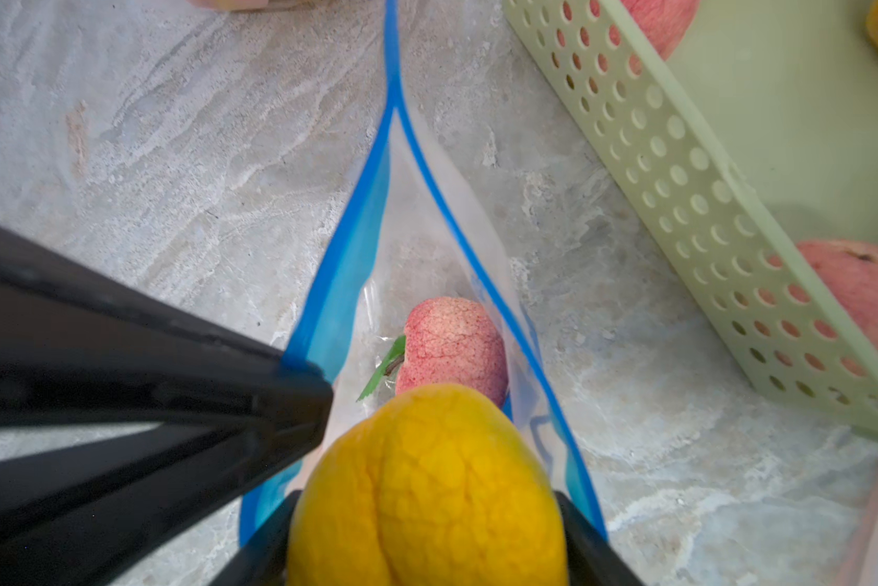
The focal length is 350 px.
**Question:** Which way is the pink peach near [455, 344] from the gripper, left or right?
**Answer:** right

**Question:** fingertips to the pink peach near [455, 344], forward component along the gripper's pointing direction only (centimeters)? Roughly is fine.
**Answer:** approximately 8 cm

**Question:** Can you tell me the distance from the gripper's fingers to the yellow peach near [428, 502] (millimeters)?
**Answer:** approximately 35 mm

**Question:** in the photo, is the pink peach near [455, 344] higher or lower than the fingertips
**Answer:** higher

